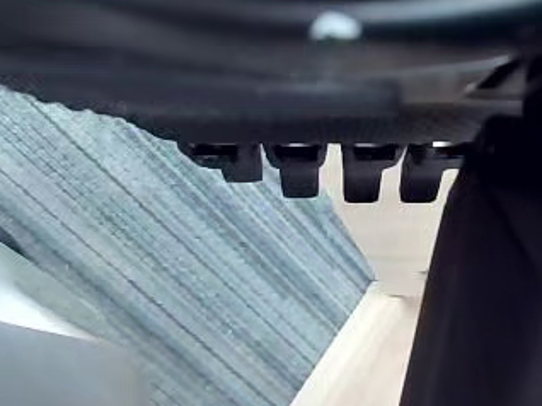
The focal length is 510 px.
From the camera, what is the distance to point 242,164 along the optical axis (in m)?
0.13

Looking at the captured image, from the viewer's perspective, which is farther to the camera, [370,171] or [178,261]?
[178,261]

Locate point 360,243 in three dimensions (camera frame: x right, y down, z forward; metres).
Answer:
(0.115, 0.053, 0.641)

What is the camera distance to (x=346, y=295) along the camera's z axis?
2.291ft

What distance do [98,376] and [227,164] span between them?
121 millimetres

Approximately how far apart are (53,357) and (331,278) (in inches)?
20.71

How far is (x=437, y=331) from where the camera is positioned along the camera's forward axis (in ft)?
0.19

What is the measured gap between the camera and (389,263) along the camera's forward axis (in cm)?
61.2

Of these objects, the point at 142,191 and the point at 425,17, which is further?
the point at 142,191

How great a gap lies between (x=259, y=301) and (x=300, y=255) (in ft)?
0.26

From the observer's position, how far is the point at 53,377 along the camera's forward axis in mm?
178

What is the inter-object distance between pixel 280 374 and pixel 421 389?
619mm

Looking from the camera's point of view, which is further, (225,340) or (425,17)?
(225,340)

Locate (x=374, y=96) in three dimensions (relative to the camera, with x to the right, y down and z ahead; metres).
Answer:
(0.013, -0.013, 0.062)

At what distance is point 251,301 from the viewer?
637mm

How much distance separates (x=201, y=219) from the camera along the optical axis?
2.021ft

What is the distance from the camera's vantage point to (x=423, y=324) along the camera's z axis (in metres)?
0.07

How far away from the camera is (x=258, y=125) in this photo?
0.08 m

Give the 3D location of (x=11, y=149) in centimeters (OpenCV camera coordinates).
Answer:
(-24.7, -5.1, 53.2)

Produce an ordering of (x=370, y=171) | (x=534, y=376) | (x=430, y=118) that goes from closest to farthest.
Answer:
(x=534, y=376) < (x=430, y=118) < (x=370, y=171)

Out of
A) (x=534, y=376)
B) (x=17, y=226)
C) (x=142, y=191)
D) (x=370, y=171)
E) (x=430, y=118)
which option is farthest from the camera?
(x=142, y=191)

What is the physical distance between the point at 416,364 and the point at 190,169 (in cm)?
56.3

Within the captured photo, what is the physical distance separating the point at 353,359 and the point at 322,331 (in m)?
0.06
